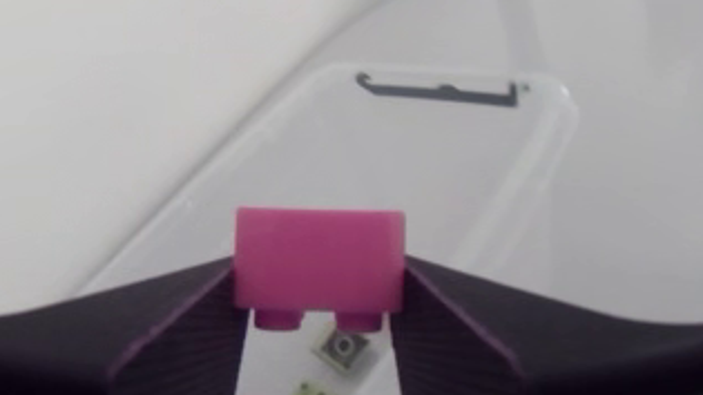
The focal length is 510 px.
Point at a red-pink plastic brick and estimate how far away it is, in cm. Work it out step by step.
Pixel: (320, 257)
Opposite edges: (318, 308), (320, 210)
Size in pixels = √((320 - 318)² + (308 - 210)²) = 98 px
True size ≈ 1.8 cm
Depth = focal length × true size / size in pixels = 510 × 1.8 / 98 = 9.4 cm
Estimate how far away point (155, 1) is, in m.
0.644
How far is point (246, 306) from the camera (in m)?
0.088
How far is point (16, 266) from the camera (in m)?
0.517
